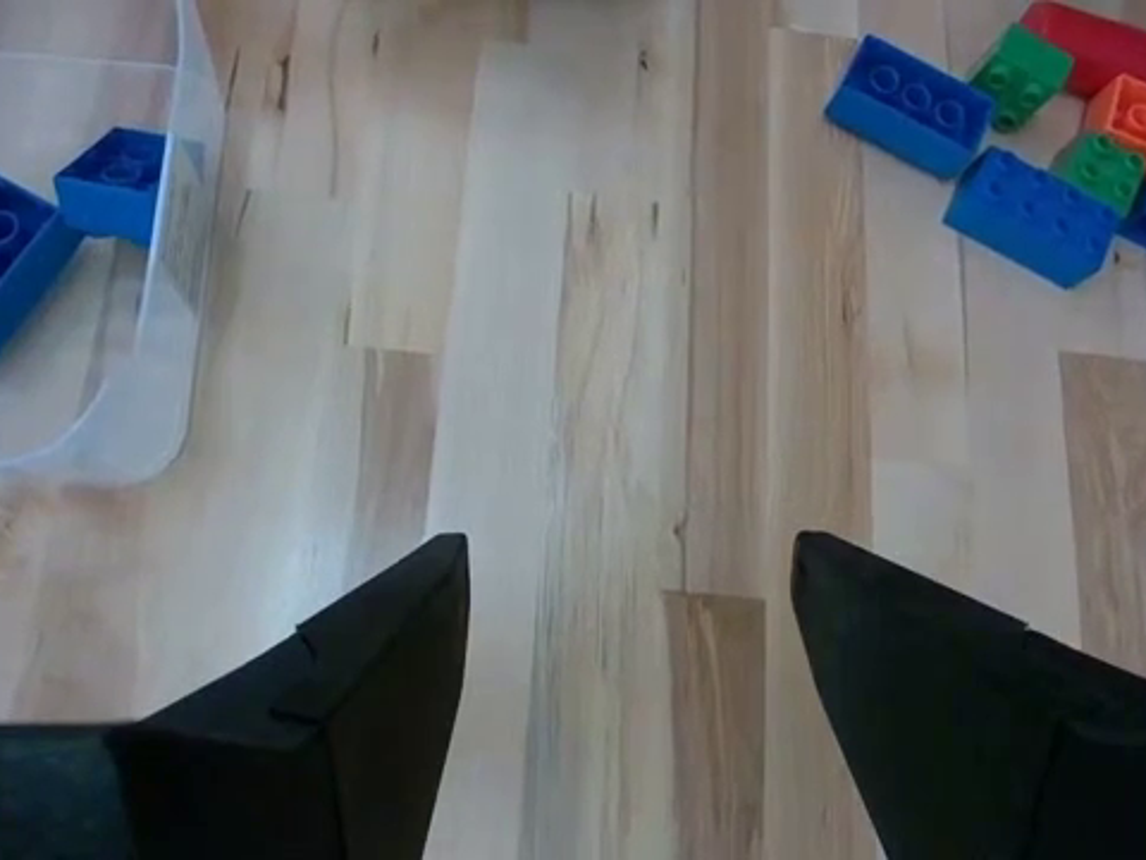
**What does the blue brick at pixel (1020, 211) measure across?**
38 millimeters.

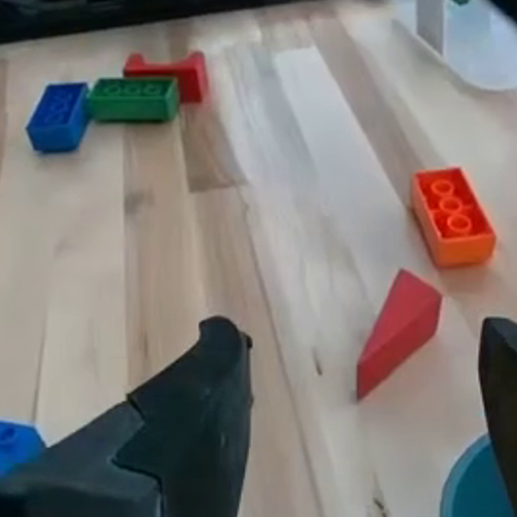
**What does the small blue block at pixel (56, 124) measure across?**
41 millimeters.

